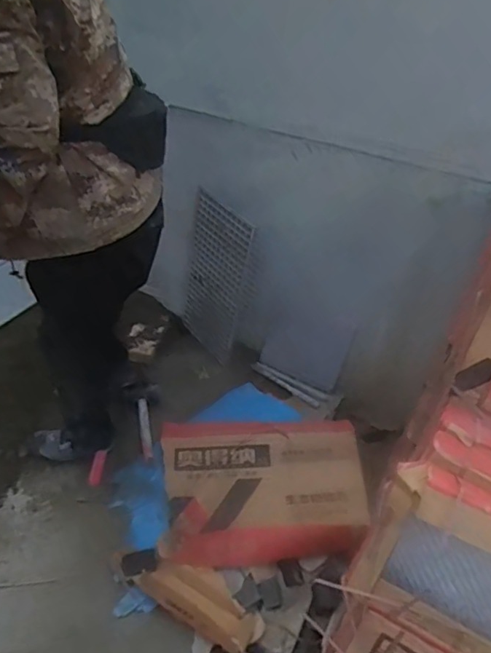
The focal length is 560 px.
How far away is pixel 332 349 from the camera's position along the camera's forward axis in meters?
1.966

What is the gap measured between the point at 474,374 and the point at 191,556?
0.863m

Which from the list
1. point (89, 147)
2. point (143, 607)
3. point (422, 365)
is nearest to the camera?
point (89, 147)

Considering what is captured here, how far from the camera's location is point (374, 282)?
183.1 centimetres

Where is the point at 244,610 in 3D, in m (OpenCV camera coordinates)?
(-0.003, 0.704, 1.375)

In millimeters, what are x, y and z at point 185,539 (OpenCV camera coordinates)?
(-162, 575, 1500)

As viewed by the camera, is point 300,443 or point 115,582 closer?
point 115,582

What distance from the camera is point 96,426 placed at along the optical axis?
1.526m

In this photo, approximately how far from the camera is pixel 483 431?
125.2 centimetres

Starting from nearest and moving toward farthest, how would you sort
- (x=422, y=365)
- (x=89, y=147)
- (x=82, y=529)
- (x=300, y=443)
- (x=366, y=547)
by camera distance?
(x=89, y=147) → (x=366, y=547) → (x=82, y=529) → (x=300, y=443) → (x=422, y=365)

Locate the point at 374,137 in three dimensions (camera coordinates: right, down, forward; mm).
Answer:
(372, -542, 1626)

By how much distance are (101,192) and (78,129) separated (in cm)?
11.6

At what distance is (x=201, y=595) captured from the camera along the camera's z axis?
136.7 cm

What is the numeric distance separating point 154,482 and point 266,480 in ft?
1.065

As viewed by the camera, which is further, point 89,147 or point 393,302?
point 393,302

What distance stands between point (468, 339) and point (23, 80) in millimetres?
1013

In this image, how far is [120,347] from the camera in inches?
70.57

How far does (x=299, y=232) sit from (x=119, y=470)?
0.899 metres

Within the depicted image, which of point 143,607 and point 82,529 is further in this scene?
point 82,529

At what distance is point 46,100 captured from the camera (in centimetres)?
87.0

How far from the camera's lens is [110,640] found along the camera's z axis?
130.4 cm

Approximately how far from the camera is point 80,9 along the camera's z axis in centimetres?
88.6

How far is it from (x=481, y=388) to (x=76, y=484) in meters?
1.111
